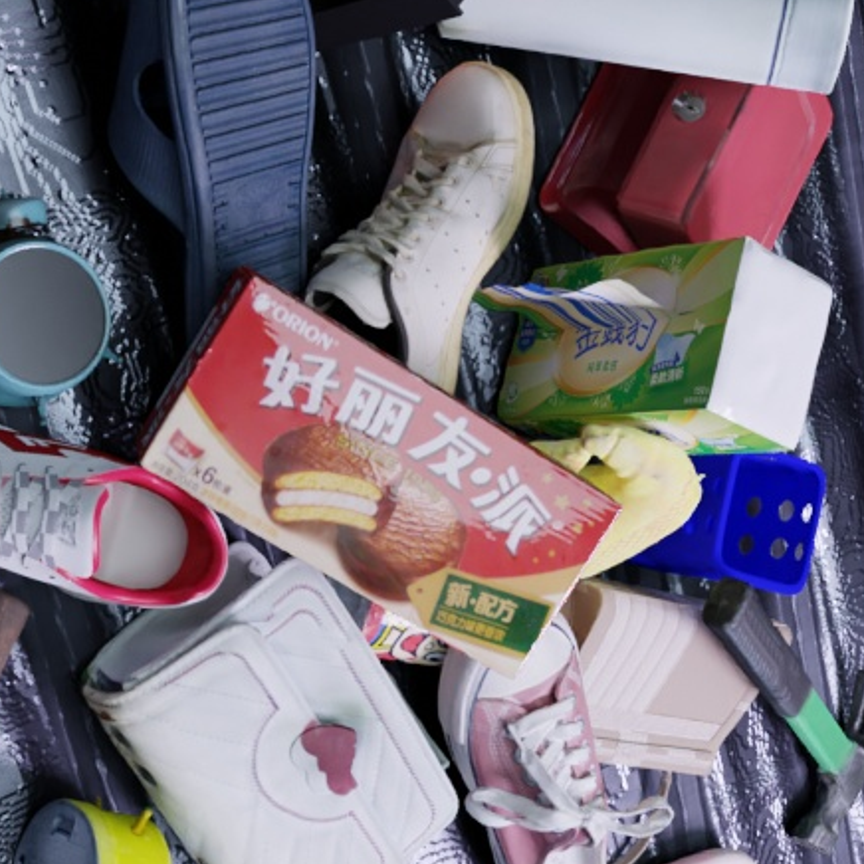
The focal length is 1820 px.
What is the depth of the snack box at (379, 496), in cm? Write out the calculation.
Opposite edges: (186, 358), (569, 591)
Real span ≈ 23.6 cm
Apparent span = √((569 − 186)² + (591 − 358)²) = 448 px
Distance from the camera = focal length × real span / apparent span = 1820 × 23.6 / 448 = 95.9 cm
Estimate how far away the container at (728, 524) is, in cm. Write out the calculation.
Opposite edges: (633, 558), (812, 558)
Real span ≈ 11.4 cm
Apparent span = 812 − 633 = 179 px
Distance from the camera = focal length × real span / apparent span = 1820 × 11.4 / 179 = 115.9 cm
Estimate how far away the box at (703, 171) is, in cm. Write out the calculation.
Opposite edges: (555, 160), (817, 158)
Real span ≈ 16.2 cm
Apparent span = √((817 − 555)² + (160 − 158)²) = 262 px
Distance from the camera = focal length × real span / apparent span = 1820 × 16.2 / 262 = 112.5 cm
